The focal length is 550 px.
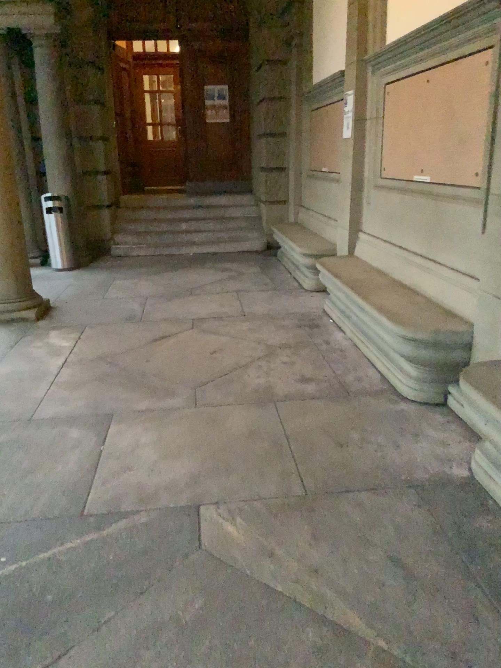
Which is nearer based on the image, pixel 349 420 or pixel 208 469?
pixel 208 469

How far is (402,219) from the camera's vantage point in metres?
4.41

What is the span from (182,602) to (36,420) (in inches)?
69.8

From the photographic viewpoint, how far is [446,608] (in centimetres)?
186

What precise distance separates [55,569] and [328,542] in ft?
3.45

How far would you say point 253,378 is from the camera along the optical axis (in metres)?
3.81

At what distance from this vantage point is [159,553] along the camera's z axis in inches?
84.7

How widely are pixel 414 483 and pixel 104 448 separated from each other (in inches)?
62.0

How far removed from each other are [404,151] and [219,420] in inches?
102

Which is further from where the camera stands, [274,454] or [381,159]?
[381,159]

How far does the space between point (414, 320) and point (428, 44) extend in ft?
6.32

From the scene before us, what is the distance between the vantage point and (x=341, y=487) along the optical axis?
100 inches

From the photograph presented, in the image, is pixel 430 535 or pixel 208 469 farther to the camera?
pixel 208 469

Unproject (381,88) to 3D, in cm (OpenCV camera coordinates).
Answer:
(113, -204, 476)

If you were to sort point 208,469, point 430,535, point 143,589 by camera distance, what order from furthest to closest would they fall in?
point 208,469
point 430,535
point 143,589

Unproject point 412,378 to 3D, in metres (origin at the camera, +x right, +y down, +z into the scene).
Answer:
(0.99, 0.32, 3.39)

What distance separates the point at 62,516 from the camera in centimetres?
239

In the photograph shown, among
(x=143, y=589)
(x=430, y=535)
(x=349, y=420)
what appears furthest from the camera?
(x=349, y=420)

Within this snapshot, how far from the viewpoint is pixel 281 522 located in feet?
7.62

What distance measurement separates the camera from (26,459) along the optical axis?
2.86 m

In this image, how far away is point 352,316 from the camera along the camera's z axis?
442 cm

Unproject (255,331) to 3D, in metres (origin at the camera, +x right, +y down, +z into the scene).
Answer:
(0.05, 0.04, 4.77)

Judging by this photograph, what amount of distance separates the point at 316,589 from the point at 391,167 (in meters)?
3.60
